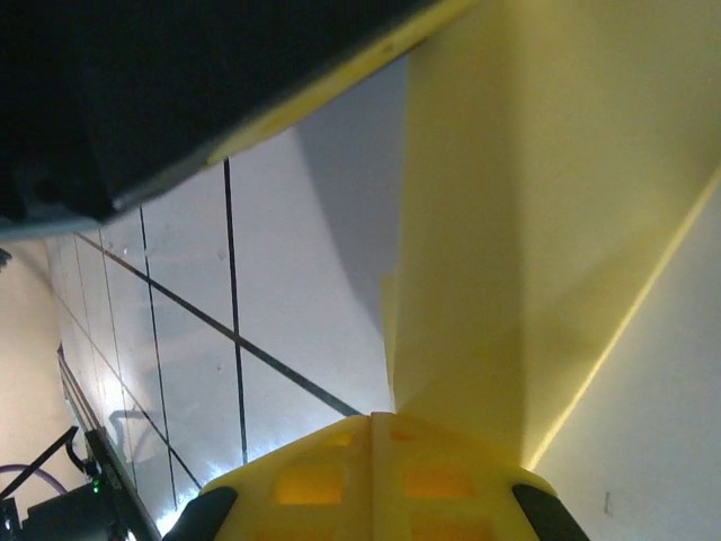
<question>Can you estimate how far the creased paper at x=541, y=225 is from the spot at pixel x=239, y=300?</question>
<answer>4.4 inches.</answer>
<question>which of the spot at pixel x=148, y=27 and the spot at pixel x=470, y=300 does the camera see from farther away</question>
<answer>The spot at pixel x=470, y=300.</answer>
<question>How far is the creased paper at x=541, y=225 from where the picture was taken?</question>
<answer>2.7 inches.</answer>
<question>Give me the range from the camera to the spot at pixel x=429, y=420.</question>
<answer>3.6 inches.</answer>
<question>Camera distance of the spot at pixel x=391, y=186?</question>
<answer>3.6 inches.</answer>
